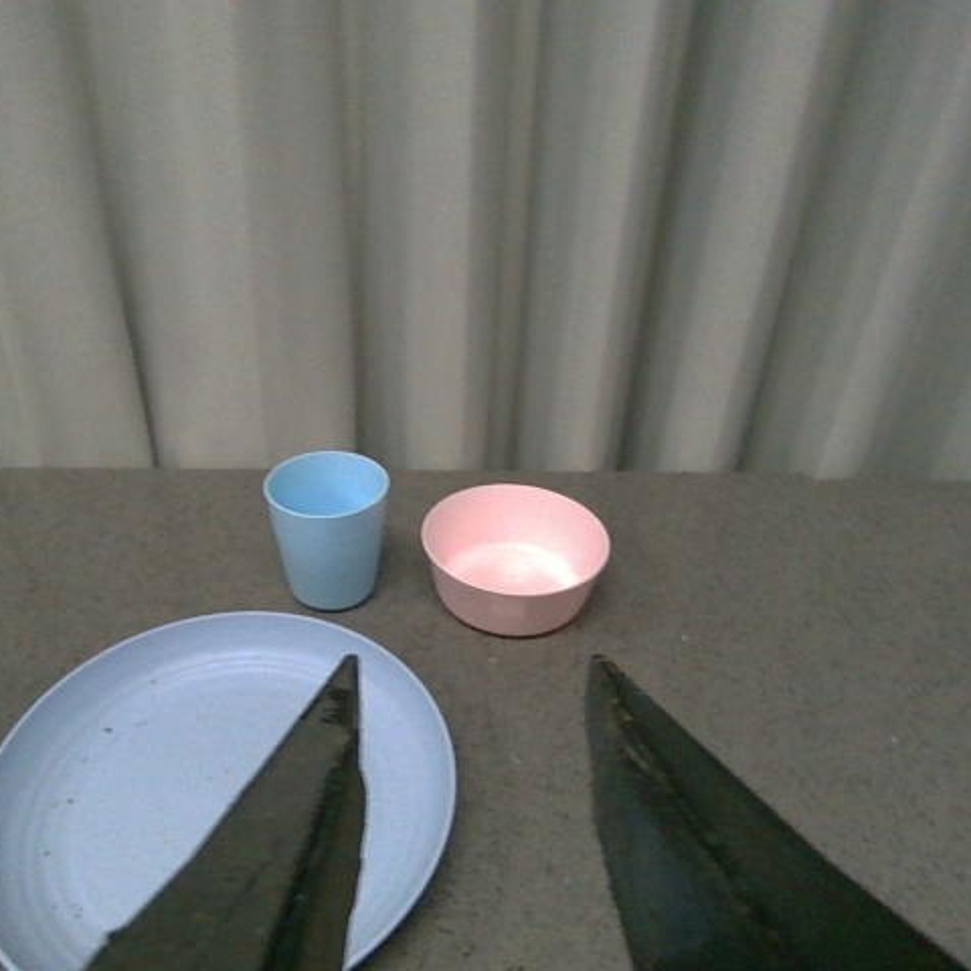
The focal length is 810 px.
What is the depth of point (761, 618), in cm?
51.8
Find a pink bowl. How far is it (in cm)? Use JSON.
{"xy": [518, 555], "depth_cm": 56.8}
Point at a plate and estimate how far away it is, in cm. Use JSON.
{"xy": [114, 777], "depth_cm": 40.9}
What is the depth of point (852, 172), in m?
0.576
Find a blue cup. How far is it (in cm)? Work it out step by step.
Pixel: (324, 496)
Endpoints: (274, 531), (383, 531)
Size in the image = 383 − 274 = 109 px
Physical size ≈ 6.7 cm
Depth = focal length × physical size / size in the image = 810 × 6.7 / 109 = 49.8 cm
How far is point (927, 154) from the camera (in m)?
0.538
